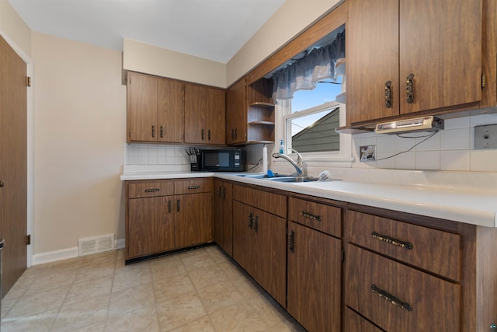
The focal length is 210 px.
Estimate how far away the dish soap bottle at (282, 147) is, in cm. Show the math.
Opposite edges: (281, 139), (281, 154)
Real span ≈ 16.1 cm
Span in pixels = 154 − 139 = 15 px
Distance = focal length × real span / span in pixels = 210 × 16.1 / 15 = 225.4 cm
